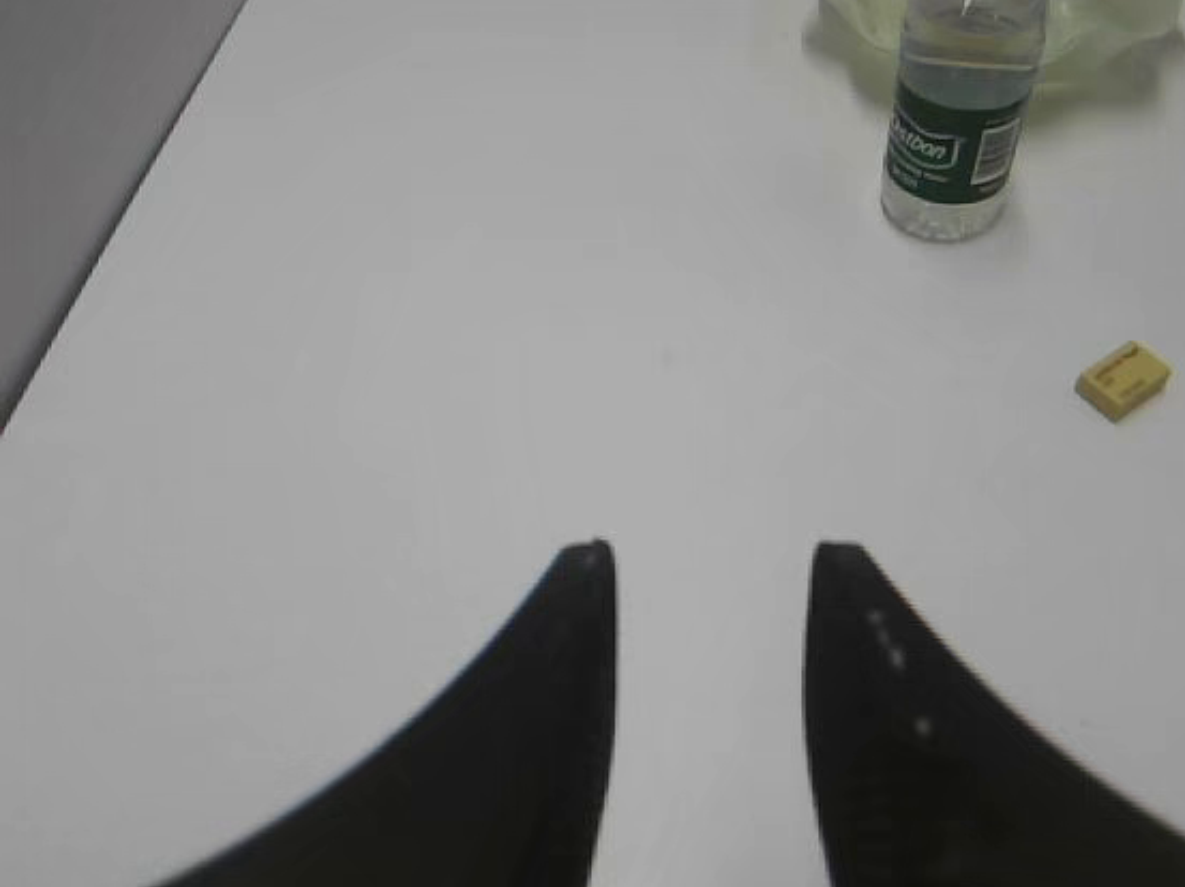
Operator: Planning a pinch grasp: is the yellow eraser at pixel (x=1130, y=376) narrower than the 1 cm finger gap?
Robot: no
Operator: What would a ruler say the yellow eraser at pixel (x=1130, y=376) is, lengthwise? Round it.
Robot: approx. 3 cm
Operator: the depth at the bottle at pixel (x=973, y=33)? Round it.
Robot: approx. 43 cm
